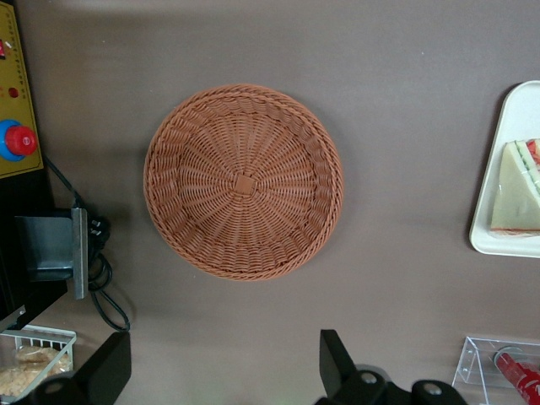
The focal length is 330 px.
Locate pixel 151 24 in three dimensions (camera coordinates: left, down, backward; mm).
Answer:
(175, -264, -470)

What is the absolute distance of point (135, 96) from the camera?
500 millimetres

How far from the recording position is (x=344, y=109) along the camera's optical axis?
487 mm

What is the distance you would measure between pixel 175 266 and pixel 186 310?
9.4 cm

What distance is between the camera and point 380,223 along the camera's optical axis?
1.765 feet

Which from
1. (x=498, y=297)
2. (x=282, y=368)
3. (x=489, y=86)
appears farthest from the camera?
(x=282, y=368)

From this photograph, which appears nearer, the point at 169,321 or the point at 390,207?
the point at 390,207

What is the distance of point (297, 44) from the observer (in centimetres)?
46.5

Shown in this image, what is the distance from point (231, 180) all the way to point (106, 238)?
24.7 cm

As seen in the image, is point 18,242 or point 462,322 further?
point 462,322

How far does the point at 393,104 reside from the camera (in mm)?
482

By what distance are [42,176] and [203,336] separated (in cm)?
39.6

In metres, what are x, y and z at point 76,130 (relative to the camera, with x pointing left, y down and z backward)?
(0.315, -0.123, -0.522)

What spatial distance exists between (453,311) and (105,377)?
0.613 metres

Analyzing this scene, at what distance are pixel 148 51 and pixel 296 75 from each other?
222mm

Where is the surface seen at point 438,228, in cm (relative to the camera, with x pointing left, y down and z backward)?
(-27.3, 3.5, -53.6)

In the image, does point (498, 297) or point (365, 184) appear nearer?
point (365, 184)

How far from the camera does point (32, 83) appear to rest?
504mm

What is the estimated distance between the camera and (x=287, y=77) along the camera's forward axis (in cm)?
47.8

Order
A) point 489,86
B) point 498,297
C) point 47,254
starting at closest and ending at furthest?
point 489,86, point 47,254, point 498,297

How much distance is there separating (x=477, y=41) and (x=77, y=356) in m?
0.891

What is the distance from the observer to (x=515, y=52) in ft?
1.487

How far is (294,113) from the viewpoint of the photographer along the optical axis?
439 mm
